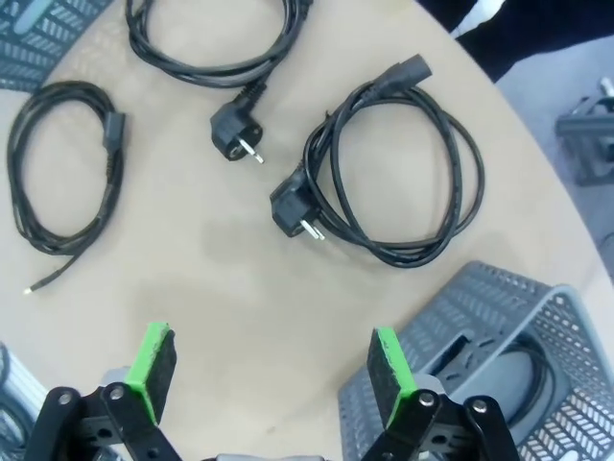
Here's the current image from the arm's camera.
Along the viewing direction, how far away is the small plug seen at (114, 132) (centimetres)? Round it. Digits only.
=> 25
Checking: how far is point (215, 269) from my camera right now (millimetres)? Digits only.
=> 300
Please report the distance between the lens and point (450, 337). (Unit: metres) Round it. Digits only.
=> 0.25
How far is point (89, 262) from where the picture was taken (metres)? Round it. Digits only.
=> 0.29
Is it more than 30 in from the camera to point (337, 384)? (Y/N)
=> N
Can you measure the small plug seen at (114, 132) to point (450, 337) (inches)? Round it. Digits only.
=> 12
